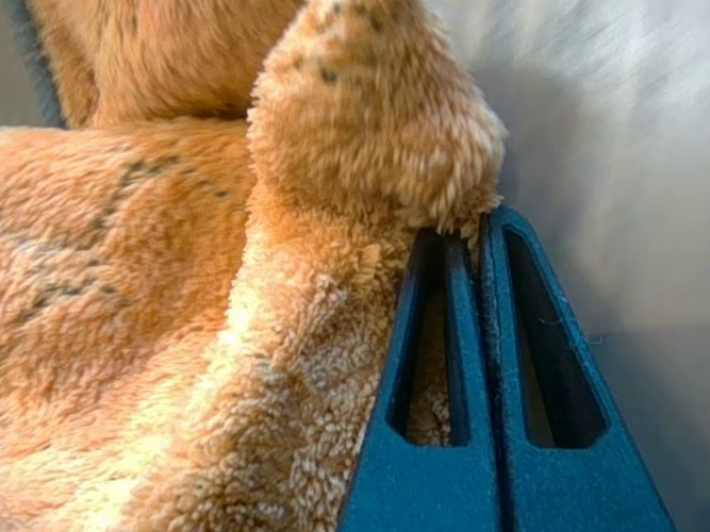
[request] So how far away from us is the cloth at x=164, y=297 in this picture (centimetres)? Number only.
[reply] 17.2
[request] Along the viewing direction, how far away is the spot at pixel x=220, y=86 (centimetres)? Number only.
[reply] 17.0
[request] Depth to the spot at pixel x=4, y=106, please. (in centimetres) Number only.
[reply] 23.9
[request] Range to the spot at pixel x=11, y=285 (centimetres)? Number only.
[reply] 17.7
[request] camera to the spot at pixel x=227, y=96 distance pls
(in centimetres) Number only.
[reply] 17.1
